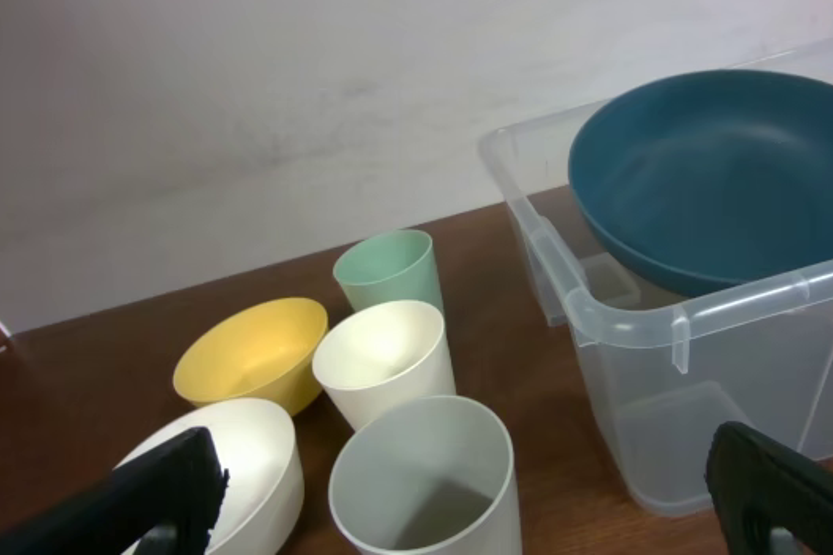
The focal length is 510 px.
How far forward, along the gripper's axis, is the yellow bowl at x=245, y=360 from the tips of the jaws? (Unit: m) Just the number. 0.282
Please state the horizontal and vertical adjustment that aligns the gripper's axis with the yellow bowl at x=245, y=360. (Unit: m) 0.189 to the left, then 0.183 down
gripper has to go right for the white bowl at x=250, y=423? no
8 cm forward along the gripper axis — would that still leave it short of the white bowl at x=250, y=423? yes
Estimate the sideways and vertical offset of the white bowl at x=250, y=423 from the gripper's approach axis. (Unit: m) 0.141 to the left, then 0.158 down
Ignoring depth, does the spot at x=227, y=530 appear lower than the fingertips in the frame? yes
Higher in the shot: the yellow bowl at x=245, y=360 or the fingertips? the yellow bowl at x=245, y=360
